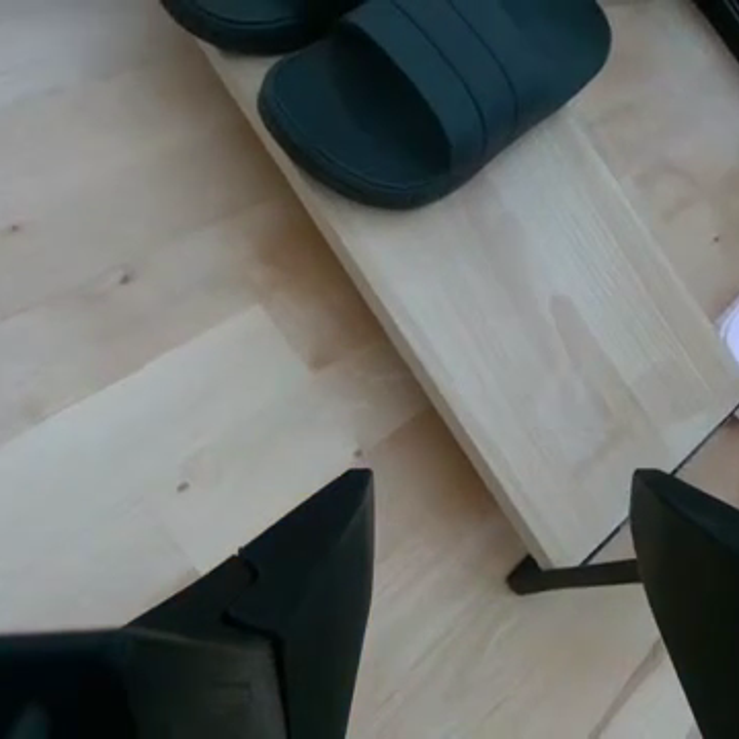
Given the gripper's current pointing direction, how far ahead of the fingertips is the black slide at (432, 79)?
[A] 62 millimeters
[B] 121 millimeters
[C] 32 millimeters
[D] 238 millimeters
Answer: D
Which way must you shift to be aligned with the black slide at (432, 79): left or right?
[A] right
[B] left
Answer: B
Does the hand have to go higher or lower in its camera image to point at the black slide at (432, 79)?
[A] up
[B] down
Answer: A
